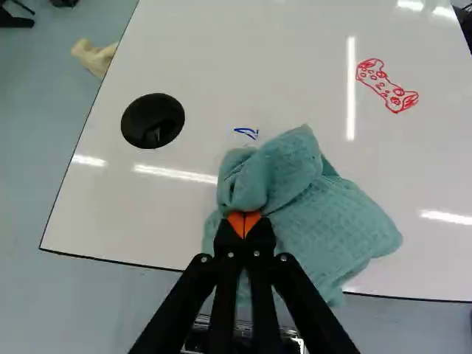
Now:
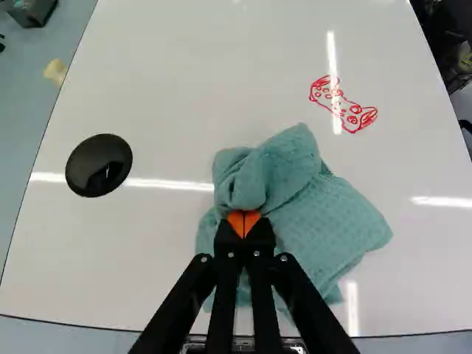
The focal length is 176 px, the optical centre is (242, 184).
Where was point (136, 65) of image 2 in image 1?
[190, 34]
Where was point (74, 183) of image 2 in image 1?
[128, 133]
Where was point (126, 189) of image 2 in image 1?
[178, 144]
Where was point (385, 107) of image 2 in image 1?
[427, 93]
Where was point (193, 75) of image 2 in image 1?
[244, 47]
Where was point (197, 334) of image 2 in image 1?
hidden
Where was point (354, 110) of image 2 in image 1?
[397, 93]
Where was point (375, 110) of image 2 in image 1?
[416, 95]
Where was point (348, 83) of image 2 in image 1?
[391, 69]
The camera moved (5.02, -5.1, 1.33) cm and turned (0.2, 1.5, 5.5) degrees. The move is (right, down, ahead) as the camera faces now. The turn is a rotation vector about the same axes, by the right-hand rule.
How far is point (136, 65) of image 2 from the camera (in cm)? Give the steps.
Match in image 1: (190, 34)
Lens distortion: small
Corrected for the turn = (190, 34) rotated by (-0.2, -1.5, -5.5) degrees = (171, 40)
Parallax in x = 171 − 136 = 35 px
Pixels from centre = 171 − 242 = -71 px
Depth = (focal length × move right − pixels from centre × move ahead) ÷ parallax = (176 × 5.02 − (-71) × 1.33) ÷ 35 = (883.52 − (-94.43)) ÷ 35 = 977.95 ÷ 35 = 27.9 cm
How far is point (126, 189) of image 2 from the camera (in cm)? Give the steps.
Match in image 1: (178, 144)
Lens distortion: small
Corrected for the turn = (178, 144) rotated by (-0.2, -1.5, -5.5) degrees = (169, 151)
Parallax in x = 169 − 126 = 43 px
Pixels from centre = 169 − 242 = -73 px
Depth = (focal length × move right − pixels from centre × move ahead) ÷ parallax = (176 × 5.02 − (-73) × 1.33) ÷ 43 = (883.52 − (-97.09)) ÷ 43 = 980.61 ÷ 43 = 22.8 cm
